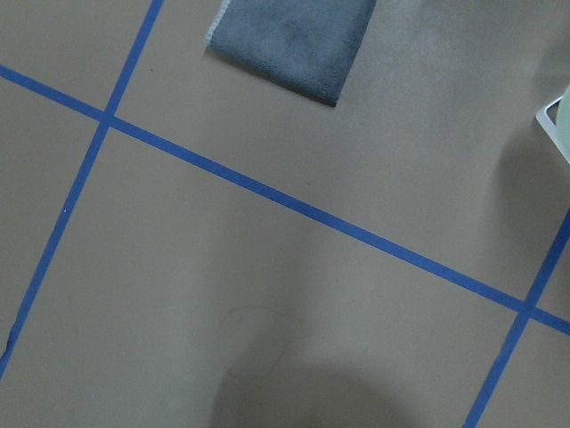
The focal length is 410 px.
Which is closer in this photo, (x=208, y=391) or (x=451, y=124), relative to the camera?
(x=451, y=124)

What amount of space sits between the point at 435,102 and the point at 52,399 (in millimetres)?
435

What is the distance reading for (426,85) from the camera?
0.345m

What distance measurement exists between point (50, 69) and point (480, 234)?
408mm

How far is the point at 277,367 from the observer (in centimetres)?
36.0

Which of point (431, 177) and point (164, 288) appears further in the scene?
point (164, 288)

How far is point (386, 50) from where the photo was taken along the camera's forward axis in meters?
0.348

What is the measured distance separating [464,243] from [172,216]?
0.253 m

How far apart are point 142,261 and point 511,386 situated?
1.093ft

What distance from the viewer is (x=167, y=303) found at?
1.210ft

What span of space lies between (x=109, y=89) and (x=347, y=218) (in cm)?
24.3

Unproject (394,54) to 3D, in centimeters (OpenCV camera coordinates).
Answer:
(9.2, -13.3, 34.7)

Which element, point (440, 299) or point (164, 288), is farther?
point (164, 288)

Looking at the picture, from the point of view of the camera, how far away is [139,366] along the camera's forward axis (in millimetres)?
372

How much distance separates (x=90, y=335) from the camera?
1.233 feet

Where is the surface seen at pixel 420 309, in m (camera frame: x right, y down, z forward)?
(0.114, 0.082, 0.348)

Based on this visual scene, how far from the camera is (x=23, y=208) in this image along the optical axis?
381mm

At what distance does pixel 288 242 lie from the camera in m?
0.358

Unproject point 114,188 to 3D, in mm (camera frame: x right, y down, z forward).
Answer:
(-155, -22, 372)

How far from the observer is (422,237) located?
1.139 ft

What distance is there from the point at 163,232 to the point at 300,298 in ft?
0.444
